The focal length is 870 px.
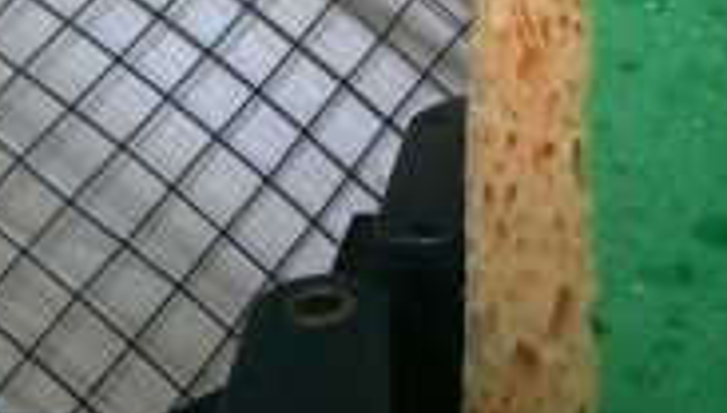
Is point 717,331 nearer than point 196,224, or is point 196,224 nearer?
point 717,331

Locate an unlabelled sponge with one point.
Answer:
(653, 212)

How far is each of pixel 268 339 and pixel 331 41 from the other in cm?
12.0

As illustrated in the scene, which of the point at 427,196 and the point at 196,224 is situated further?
the point at 196,224

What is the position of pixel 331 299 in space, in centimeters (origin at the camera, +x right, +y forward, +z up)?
(-0.2, 7.7, -0.8)

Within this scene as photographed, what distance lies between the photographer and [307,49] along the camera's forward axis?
0.182 m

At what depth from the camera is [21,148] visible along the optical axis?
0.601 feet

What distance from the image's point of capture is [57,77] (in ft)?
0.607

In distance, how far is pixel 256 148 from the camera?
180mm

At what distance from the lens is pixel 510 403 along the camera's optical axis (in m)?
0.062

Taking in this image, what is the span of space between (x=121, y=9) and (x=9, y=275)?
0.056m

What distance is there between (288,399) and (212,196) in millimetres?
118

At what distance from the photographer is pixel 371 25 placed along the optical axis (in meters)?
0.181

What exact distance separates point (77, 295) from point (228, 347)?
0.030m

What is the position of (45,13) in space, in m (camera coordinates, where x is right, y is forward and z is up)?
(-0.063, 0.188, 0.040)

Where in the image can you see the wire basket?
(85,33)

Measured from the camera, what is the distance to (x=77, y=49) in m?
0.186

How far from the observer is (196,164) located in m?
0.180

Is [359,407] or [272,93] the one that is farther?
[272,93]
